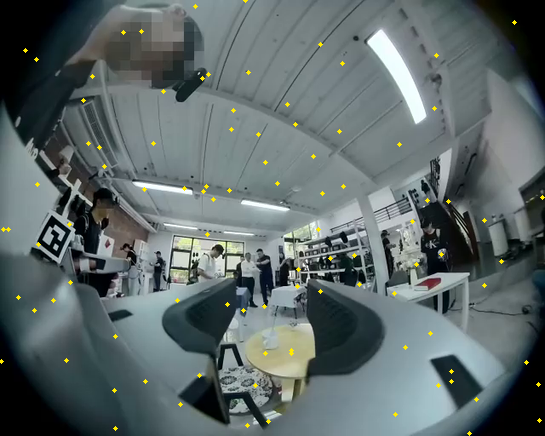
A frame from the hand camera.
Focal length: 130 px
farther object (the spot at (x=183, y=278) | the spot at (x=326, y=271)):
the spot at (x=183, y=278)
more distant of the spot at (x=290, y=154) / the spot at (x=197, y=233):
the spot at (x=197, y=233)
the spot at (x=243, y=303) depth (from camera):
1.7 m
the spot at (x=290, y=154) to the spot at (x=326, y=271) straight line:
2.7 m
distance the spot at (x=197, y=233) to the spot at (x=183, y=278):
2.2 m
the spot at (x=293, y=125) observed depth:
1.4 m
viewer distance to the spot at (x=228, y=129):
1.5 m
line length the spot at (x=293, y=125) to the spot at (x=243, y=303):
2.5 m
